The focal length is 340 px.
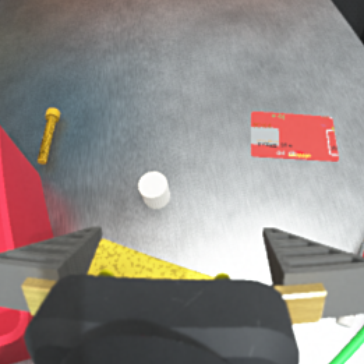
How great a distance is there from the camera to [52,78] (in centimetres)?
38.1

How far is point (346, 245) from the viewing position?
0.263 meters

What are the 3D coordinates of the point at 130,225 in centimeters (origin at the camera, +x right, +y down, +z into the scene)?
(-4.4, 3.7, 28.9)

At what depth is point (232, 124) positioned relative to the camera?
329mm

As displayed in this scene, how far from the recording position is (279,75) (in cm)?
35.5

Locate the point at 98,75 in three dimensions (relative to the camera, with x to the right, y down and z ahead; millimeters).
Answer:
(-99, -121, 375)

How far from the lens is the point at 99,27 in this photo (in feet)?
1.383

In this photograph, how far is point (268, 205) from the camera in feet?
0.941

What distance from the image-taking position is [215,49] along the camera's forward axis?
1.253 feet

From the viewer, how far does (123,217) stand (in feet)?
0.961

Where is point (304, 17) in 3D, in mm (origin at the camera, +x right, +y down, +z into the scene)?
(165, -224, 405)

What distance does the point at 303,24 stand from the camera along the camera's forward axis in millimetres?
398
